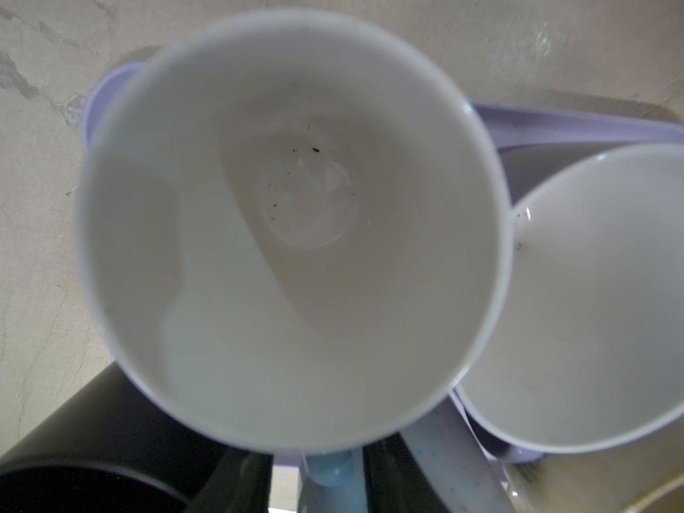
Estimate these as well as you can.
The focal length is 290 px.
Prompt: Find the distance between pixel <463, 440> and the camera. [cm] Round it.
Response: 12 cm

Prompt: From where this photo was taken, how far away is pixel <548, 402>? [cm] Round it.
Response: 11 cm

Prompt: Checking: how far is pixel <21, 163> from pixel <116, 408>? [cm] Round it.
Response: 15 cm

Prompt: Between pixel <447, 418> and pixel <463, 440>, what's the distance? [cm] Round it.
Response: 1 cm

Prompt: depth of pixel <447, 418>
[cm] Round it.
Response: 13 cm

Prompt: Give me the depth of pixel <79, 41>. [cm] Round it.
Response: 12 cm

